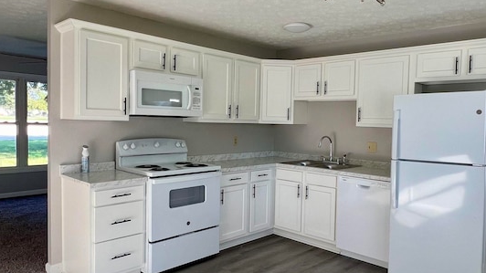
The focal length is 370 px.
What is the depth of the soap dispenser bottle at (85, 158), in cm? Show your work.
Opposite edges: (85, 144), (85, 173)
True span ≈ 25.1 cm
Apparent span = 173 - 144 = 29 px
Distance = focal length · true span / apparent span = 370 · 25.1 / 29 = 320.2 cm
